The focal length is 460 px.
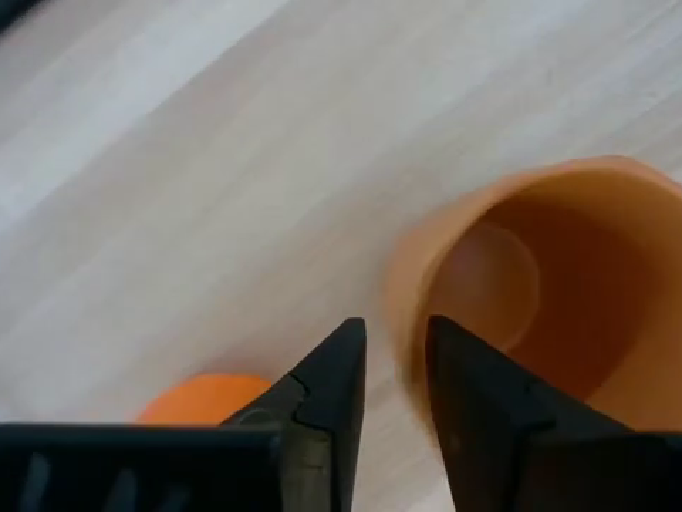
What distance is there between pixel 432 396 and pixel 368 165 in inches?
4.94

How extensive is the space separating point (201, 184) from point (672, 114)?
0.215m

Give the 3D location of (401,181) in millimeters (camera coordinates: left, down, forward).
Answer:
(-27, -33, 201)

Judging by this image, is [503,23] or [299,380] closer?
[299,380]

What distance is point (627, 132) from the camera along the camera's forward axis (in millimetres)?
205

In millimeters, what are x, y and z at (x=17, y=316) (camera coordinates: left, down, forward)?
(137, 26, 198)

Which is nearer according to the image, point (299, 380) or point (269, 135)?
point (299, 380)

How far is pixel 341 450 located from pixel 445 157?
0.163 metres

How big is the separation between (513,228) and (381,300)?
0.209ft

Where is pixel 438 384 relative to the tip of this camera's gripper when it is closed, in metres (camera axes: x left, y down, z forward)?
(-0.006, 0.006, -0.017)

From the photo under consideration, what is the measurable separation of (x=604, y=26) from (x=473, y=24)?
0.060m

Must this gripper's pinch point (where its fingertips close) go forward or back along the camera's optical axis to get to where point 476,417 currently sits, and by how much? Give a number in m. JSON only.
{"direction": "back", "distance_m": 0.036}

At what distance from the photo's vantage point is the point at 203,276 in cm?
20.0

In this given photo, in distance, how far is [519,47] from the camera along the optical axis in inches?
7.87

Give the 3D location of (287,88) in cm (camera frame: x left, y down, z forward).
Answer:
(2.3, -7.1, 19.8)

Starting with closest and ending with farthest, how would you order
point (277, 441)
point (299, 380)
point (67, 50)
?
point (277, 441)
point (299, 380)
point (67, 50)

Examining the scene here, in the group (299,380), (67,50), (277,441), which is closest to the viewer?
(277,441)

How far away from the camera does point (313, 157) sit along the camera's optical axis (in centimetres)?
19.9

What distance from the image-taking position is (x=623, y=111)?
0.204 meters

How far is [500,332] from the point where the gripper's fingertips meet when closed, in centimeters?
10.1

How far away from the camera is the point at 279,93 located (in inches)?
7.78

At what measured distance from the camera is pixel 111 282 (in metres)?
0.199

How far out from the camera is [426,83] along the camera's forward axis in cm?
19.9

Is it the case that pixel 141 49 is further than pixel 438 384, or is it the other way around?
pixel 141 49

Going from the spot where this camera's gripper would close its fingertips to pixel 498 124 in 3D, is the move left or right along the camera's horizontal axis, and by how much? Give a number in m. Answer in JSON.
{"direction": "right", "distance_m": 0.056}

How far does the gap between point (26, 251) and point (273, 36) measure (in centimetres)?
13.9

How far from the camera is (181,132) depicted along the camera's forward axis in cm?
19.7
